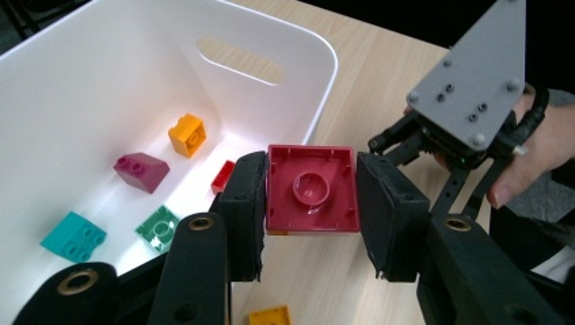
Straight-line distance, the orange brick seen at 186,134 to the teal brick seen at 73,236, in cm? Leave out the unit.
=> 12.5
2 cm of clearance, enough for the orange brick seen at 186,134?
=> no
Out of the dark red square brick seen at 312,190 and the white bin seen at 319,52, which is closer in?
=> dark red square brick
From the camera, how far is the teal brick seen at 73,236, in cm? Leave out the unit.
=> 23.0
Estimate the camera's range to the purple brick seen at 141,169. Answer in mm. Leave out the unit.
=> 265
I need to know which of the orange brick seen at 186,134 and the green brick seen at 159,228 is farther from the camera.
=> orange brick
